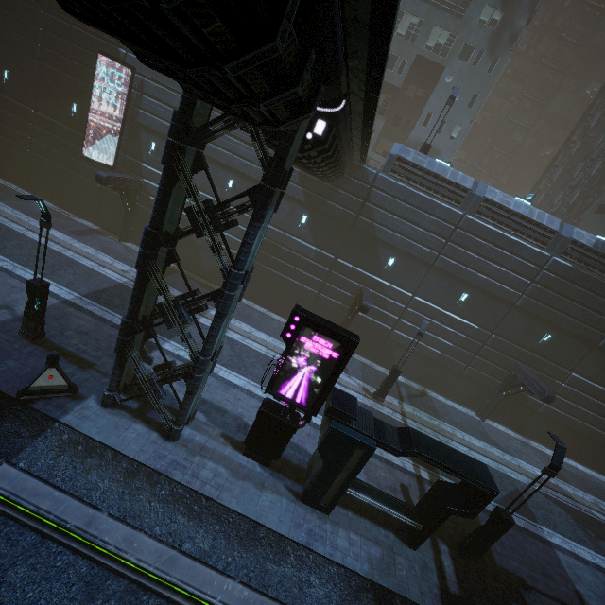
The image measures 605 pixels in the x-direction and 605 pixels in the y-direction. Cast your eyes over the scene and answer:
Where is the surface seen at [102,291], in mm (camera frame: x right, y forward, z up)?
(-10844, 16406, 590)

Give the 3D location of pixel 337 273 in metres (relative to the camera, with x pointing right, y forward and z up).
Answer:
(2.45, 21.45, 2.04)

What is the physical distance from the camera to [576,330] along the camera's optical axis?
1988 cm

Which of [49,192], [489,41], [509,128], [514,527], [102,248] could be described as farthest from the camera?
[509,128]

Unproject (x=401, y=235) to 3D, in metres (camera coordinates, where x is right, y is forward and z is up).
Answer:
(6.54, 20.02, 4.41)

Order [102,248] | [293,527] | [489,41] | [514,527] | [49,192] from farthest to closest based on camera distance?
[489,41] → [49,192] → [102,248] → [514,527] → [293,527]

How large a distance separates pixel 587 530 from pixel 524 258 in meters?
15.2

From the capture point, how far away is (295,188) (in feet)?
66.2

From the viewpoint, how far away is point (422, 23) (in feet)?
91.2

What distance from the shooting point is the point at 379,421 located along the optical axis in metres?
10.6

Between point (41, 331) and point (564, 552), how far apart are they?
2462cm

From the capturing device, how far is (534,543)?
1359 cm

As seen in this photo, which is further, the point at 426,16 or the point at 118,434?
the point at 426,16

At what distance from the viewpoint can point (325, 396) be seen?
9977 millimetres

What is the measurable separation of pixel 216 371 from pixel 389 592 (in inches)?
405

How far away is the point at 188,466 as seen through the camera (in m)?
9.98

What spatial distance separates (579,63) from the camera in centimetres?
4666

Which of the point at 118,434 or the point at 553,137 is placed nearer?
the point at 118,434

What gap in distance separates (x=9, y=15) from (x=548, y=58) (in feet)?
209

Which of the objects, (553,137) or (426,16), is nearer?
(426,16)

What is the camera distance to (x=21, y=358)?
1084 centimetres

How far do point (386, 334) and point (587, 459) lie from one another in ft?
58.8

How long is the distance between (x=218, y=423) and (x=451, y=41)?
37028mm
